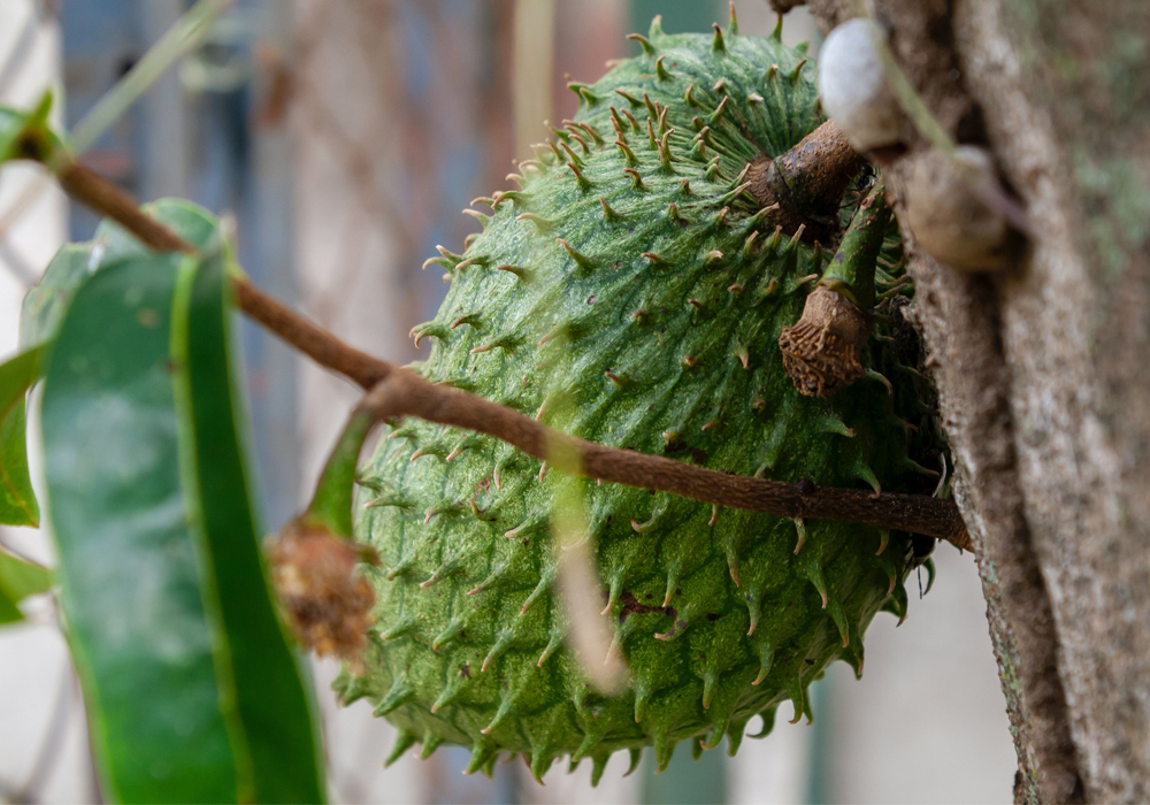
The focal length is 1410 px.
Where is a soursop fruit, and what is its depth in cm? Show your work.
Pixel: (635, 372)
Opposite edges: (537, 774), (733, 27)
Span in pixels = √((733 − 537)² + (774 − 27)²) = 772 px
Physical span ≈ 18.0 cm
Depth = focal length × physical span ÷ span in pixels = 1410 × 18.0 ÷ 772 = 32.9 cm
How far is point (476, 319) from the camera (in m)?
0.335
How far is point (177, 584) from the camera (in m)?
0.198
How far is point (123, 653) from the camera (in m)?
0.195
